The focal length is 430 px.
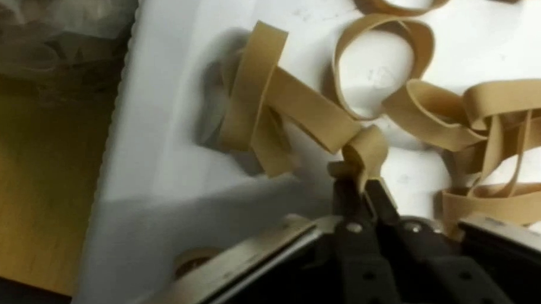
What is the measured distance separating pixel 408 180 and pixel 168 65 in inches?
4.62

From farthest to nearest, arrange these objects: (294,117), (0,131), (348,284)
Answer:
1. (0,131)
2. (294,117)
3. (348,284)

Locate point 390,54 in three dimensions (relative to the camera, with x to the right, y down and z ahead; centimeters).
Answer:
(5.2, -4.2, 18.6)

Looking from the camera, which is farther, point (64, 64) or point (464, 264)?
point (64, 64)

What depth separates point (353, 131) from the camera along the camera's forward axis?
0.167 meters

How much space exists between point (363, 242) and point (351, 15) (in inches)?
4.15

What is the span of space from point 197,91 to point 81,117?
0.194 meters

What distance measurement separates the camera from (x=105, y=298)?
199 millimetres

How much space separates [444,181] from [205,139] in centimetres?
11.1

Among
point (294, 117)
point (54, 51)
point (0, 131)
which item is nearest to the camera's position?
point (294, 117)

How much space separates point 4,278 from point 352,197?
33.7 centimetres

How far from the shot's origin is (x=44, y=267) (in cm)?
35.9

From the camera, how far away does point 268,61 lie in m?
0.162

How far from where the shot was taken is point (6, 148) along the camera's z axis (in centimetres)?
34.1

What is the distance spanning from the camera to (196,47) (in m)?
0.179

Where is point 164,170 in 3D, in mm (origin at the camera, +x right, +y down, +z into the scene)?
(-46, 8, 189)

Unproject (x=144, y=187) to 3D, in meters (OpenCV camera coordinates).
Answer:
(-0.055, 0.015, 0.190)

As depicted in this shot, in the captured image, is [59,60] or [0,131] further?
[0,131]

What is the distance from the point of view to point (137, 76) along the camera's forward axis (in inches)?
7.06

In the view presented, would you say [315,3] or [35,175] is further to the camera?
[35,175]

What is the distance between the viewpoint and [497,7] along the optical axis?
0.609 feet

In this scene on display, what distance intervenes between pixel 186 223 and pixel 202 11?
9.1 centimetres

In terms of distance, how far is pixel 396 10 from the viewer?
0.592ft
